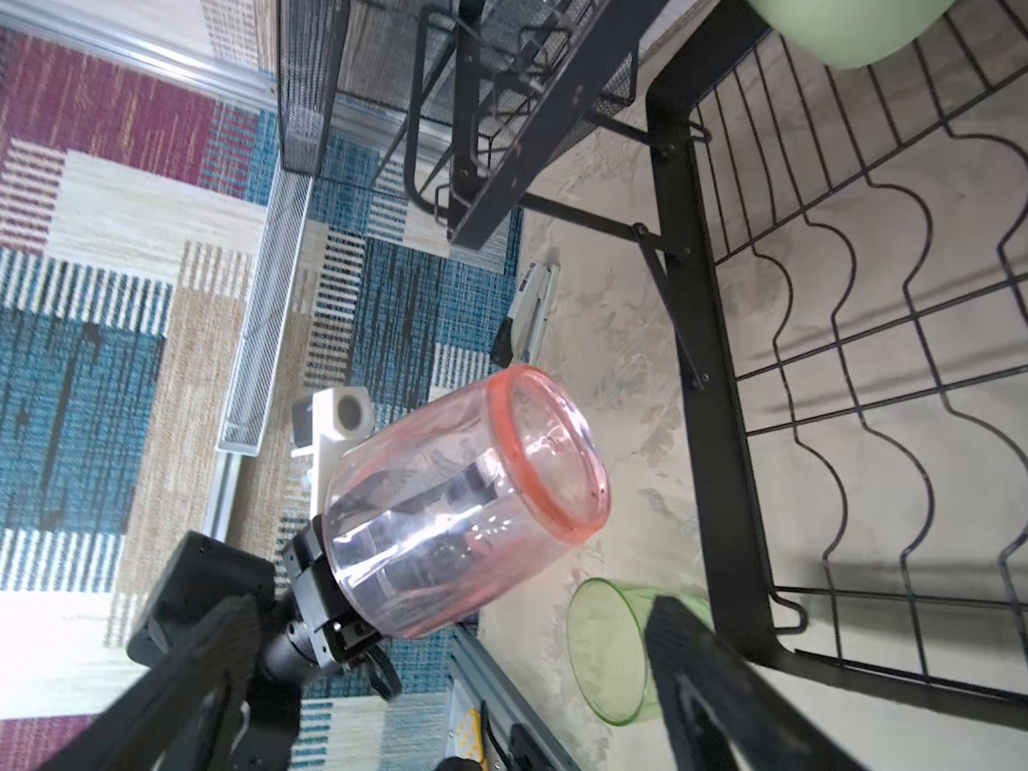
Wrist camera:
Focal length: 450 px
How long is the translucent pink tumbler at x=471, y=492 in centimeters? Leave out the unit.
=> 11.6
Which of the dish rack at x=871, y=266 and the translucent pink tumbler at x=471, y=492 is at the greater distance from the camera?
=> dish rack
the depth at the pale green mug at x=849, y=14 in centimeters? Leave out the unit.
=> 24.9
